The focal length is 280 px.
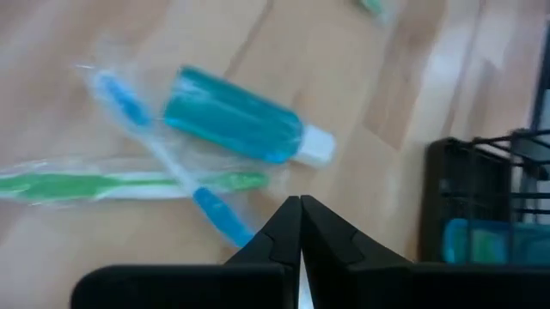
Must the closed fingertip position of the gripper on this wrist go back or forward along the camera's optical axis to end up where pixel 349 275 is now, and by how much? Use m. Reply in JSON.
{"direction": "back", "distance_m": 0.054}

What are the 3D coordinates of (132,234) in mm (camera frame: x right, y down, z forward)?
(-69, 37, 133)

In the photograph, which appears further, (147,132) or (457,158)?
(457,158)

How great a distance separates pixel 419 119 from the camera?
0.217m

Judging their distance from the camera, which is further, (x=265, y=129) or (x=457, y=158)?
(x=457, y=158)

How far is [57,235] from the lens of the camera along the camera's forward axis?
12.1 centimetres

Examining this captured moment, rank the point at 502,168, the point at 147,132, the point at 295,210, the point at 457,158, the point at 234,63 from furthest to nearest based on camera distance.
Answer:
the point at 502,168 > the point at 457,158 > the point at 234,63 > the point at 147,132 > the point at 295,210

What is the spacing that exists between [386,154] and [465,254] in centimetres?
8.1

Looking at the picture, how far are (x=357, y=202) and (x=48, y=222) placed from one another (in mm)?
167

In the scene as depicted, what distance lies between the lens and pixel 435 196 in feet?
0.656

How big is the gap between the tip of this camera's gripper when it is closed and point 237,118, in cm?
5.7

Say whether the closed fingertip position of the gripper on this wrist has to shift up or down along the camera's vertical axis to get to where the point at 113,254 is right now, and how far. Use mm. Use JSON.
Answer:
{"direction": "down", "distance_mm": 26}

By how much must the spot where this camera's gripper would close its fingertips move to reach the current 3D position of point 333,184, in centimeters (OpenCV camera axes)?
(2.6, -0.2, 7.0)

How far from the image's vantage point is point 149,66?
0.144 meters

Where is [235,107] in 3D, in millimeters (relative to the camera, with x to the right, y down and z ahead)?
(-21, -25, 140)

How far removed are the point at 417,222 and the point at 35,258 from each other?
224 millimetres

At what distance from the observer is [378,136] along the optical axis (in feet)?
0.653

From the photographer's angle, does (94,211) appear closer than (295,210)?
No

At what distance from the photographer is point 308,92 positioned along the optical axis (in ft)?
0.592

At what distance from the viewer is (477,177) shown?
0.213m

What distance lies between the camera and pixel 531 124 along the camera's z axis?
0.278 m

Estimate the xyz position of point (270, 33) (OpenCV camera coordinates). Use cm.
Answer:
(-0.4, -7.8, 17.5)

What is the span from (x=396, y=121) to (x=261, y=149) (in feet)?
0.388

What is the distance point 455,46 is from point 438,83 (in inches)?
1.85

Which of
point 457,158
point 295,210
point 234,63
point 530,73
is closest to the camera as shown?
point 295,210

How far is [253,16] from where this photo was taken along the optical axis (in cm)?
17.1

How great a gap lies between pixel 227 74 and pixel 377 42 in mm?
122
